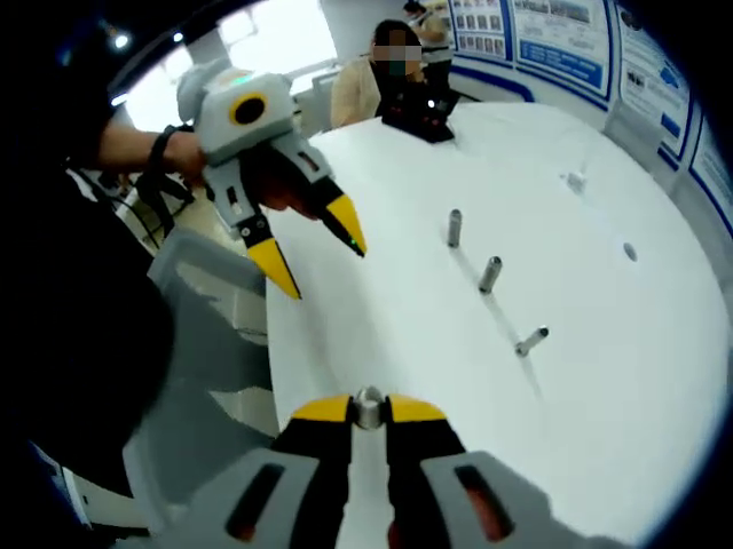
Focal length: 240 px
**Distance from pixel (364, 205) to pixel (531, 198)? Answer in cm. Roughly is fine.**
29 cm

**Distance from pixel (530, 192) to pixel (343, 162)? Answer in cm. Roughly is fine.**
38 cm

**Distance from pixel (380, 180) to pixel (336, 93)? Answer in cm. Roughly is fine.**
70 cm

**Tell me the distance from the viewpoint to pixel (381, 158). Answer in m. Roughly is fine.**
0.45 m

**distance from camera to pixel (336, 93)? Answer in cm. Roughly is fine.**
75 cm

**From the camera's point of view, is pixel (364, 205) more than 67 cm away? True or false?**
False

